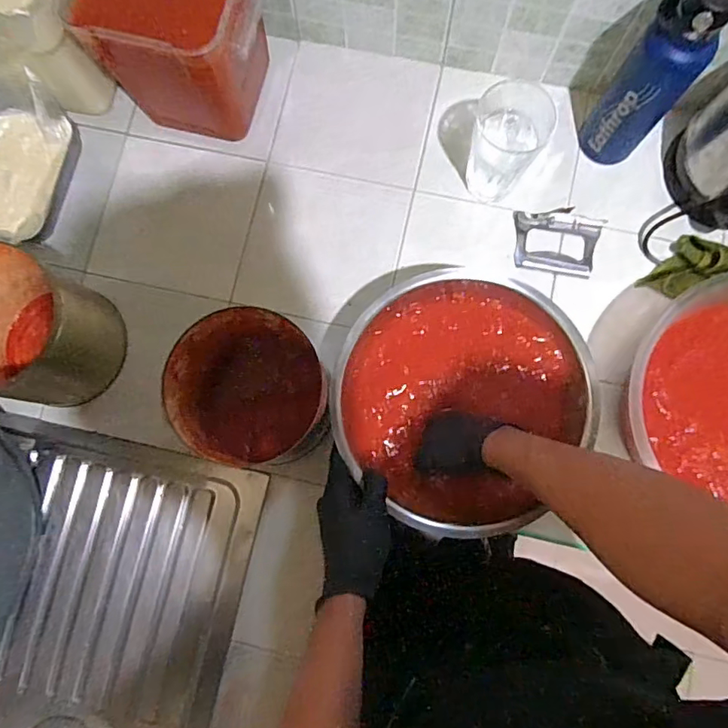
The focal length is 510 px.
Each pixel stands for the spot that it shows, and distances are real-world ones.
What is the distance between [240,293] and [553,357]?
394mm

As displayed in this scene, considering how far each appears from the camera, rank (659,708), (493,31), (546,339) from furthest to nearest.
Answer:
(493,31), (546,339), (659,708)

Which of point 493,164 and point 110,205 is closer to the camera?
point 493,164

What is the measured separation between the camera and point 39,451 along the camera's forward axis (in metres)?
0.624

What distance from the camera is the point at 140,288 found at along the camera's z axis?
0.655m

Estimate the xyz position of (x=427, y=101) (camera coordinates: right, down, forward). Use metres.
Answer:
(0.086, -0.352, 0.700)

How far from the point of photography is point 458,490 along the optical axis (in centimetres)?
57.5

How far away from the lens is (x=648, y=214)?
0.660 meters

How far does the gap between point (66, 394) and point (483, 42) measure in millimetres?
686

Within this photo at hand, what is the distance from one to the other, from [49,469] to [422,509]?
46.2cm

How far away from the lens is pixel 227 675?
0.584 metres

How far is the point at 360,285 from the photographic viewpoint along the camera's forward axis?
660 mm

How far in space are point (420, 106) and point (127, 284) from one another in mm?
454

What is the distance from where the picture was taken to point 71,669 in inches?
23.45

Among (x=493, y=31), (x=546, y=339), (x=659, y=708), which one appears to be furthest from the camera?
(x=493, y=31)

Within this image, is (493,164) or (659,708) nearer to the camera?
(659,708)

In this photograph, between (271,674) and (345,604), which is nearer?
(345,604)

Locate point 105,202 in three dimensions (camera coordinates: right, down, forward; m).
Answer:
(-0.340, -0.210, 0.675)

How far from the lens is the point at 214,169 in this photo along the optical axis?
68.7 centimetres

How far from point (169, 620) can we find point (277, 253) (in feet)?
1.553

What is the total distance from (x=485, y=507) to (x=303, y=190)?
0.460 m

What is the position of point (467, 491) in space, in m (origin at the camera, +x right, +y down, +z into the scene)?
(0.118, 0.148, 0.574)

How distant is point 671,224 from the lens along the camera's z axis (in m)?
0.674
